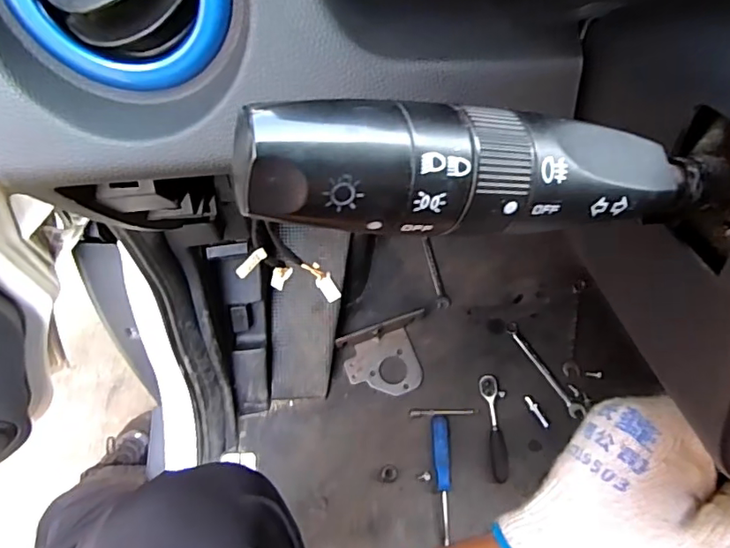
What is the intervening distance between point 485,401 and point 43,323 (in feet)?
1.927

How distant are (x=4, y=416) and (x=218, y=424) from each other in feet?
0.833

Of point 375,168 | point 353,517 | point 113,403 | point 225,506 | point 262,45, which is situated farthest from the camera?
point 113,403

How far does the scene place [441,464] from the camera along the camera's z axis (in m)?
0.762

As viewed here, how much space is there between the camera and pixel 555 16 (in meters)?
0.225

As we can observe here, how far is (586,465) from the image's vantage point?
0.237 meters

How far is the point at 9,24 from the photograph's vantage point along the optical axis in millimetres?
201

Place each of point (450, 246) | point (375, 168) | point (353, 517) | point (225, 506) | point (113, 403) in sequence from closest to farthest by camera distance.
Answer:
1. point (375, 168)
2. point (225, 506)
3. point (353, 517)
4. point (450, 246)
5. point (113, 403)

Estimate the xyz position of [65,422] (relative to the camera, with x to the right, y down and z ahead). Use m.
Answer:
(-0.763, 0.378, 1.376)

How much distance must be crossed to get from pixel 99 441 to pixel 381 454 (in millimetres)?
868

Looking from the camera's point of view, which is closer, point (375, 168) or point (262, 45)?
point (375, 168)

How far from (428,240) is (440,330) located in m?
0.150

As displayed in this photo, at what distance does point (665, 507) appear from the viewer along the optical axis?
0.213 meters

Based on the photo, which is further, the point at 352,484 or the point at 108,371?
the point at 108,371

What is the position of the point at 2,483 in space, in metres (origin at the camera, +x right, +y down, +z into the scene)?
(-0.863, 0.498, 1.284)

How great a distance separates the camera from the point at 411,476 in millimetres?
765

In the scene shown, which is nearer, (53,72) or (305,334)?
(53,72)

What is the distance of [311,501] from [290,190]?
2.372ft

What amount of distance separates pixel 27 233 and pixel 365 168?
0.532 meters

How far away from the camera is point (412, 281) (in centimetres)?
87.8

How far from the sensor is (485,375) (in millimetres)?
807

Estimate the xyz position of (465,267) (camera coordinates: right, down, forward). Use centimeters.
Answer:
(16.7, -1.0, 89.0)

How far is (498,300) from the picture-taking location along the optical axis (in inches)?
34.73
